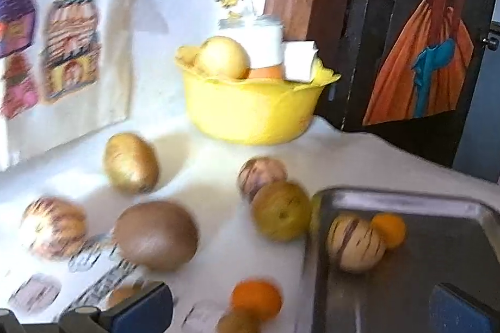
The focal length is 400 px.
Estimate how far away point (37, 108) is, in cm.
31.7
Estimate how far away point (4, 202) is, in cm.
30.1
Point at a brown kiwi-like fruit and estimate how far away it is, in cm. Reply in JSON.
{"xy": [156, 234], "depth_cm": 26.5}
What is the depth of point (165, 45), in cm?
48.9
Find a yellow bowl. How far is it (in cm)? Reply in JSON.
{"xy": [253, 111], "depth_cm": 45.5}
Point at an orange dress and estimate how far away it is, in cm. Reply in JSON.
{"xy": [434, 20], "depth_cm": 96.9}
